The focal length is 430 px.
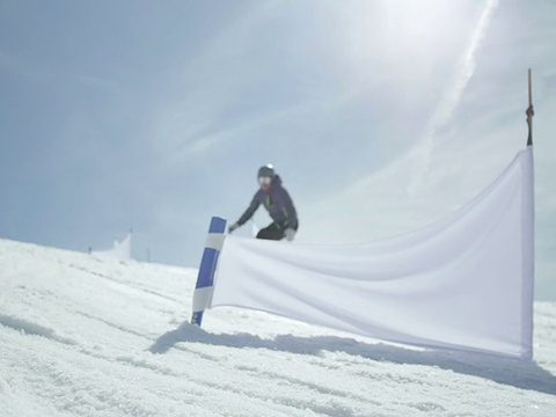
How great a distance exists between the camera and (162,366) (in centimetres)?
205

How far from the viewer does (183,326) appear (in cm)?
302

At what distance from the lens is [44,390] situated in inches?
61.5

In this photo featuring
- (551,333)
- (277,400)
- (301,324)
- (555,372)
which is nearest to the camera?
(277,400)

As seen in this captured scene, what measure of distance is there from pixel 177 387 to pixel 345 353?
1.44 meters

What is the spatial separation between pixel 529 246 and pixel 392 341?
1376 mm

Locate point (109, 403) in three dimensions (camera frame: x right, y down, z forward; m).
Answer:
(-0.62, 0.72, 1.53)

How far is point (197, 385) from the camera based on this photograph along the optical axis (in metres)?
1.88

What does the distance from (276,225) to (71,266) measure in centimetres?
267

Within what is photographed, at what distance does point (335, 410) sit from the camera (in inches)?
70.1

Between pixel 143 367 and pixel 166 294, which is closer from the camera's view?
pixel 143 367

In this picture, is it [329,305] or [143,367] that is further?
[329,305]

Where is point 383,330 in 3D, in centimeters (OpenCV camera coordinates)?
(85, 99, 354)

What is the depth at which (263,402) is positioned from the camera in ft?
5.92

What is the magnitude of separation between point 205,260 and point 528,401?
2.39 metres

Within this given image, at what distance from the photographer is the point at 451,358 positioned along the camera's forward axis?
3.29m

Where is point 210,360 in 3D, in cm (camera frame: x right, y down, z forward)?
(-38, 84, 234)

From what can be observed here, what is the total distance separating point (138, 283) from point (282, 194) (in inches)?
85.5

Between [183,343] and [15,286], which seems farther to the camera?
[15,286]

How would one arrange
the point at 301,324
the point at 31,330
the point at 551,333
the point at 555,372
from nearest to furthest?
the point at 31,330 < the point at 555,372 < the point at 301,324 < the point at 551,333

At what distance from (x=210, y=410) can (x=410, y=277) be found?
251cm

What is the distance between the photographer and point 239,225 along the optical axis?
5.49 meters

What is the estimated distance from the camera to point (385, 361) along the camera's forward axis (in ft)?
9.37
